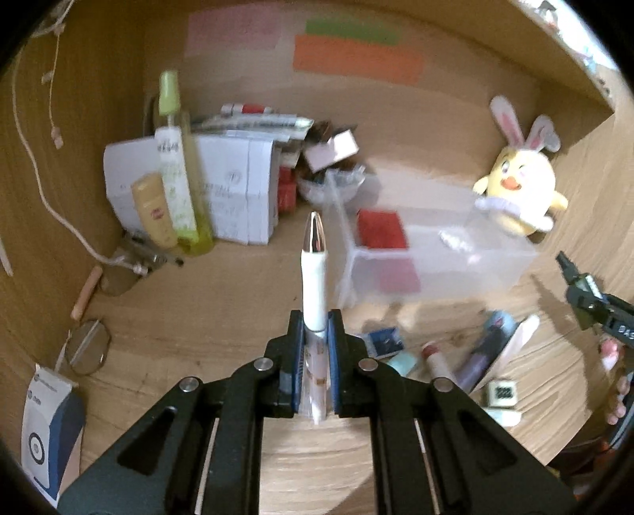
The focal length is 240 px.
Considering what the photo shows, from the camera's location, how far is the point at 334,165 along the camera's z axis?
34.6 centimetres

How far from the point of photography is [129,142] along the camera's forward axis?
200mm

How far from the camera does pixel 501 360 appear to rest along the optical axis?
0.16 m

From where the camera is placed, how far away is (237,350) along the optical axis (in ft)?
0.63

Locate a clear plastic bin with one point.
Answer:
[436,253]

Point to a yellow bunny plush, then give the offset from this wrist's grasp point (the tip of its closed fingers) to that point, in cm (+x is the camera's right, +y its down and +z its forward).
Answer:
[519,185], offset (36.3, -16.0, 17.8)

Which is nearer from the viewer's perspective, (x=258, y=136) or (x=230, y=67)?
(x=258, y=136)

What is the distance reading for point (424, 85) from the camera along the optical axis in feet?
1.02

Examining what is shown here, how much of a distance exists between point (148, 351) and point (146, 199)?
0.538ft

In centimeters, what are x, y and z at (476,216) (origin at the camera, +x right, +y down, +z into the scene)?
(26.3, -6.5, 33.3)

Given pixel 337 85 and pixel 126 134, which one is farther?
pixel 337 85

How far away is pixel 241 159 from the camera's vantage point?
0.23 m

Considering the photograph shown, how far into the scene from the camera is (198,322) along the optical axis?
0.21 m

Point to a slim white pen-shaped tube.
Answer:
(314,273)

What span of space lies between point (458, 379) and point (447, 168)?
404mm

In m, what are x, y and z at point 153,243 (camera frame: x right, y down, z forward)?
(-0.216, -0.016, 0.271)

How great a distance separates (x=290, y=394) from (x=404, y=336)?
0.18 metres

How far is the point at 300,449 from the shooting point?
0.13m

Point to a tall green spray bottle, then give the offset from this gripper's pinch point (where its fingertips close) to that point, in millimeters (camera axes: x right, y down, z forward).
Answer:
(174, 158), offset (-142, -132, 68)

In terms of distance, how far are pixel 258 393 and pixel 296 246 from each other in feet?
0.81

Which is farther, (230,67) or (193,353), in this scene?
(230,67)
